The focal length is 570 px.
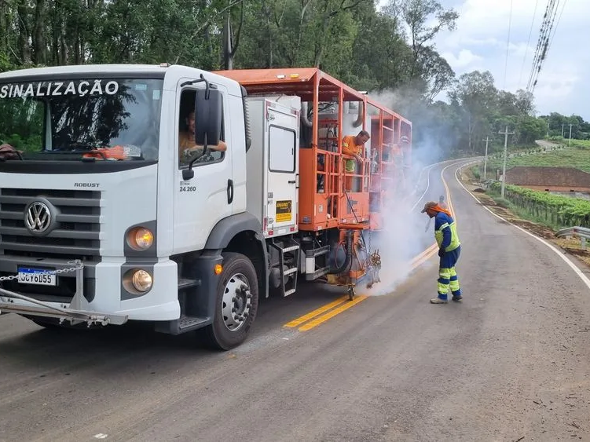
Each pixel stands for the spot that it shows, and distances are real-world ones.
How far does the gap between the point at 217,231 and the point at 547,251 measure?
1441 cm

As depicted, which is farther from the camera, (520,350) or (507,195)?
(507,195)

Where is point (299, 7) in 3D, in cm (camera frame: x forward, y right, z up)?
(3553, 30, 1341)

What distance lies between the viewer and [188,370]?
529cm

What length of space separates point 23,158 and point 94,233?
1036 millimetres

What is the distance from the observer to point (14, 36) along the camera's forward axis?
18.7 m

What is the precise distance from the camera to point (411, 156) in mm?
13659

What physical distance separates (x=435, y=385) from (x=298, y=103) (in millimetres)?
4234

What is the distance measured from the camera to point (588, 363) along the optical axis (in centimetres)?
583

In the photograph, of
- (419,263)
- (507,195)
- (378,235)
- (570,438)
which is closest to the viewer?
(570,438)

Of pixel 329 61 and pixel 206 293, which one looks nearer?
pixel 206 293

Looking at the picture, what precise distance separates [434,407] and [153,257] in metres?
2.63

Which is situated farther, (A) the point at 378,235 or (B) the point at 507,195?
(B) the point at 507,195

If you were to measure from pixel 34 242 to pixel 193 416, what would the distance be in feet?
6.98

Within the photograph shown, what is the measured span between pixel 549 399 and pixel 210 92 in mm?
3914

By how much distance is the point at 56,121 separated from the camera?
202 inches

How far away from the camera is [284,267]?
23.7ft

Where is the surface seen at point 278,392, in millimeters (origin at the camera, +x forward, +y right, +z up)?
(4760, -138, -1439)

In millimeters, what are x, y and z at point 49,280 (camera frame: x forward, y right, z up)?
(4849, -2086, -508)

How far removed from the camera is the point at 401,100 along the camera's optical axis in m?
42.0

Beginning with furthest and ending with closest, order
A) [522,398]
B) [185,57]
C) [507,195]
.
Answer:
[507,195]
[185,57]
[522,398]

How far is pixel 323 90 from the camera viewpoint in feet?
26.7

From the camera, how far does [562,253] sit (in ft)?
55.4
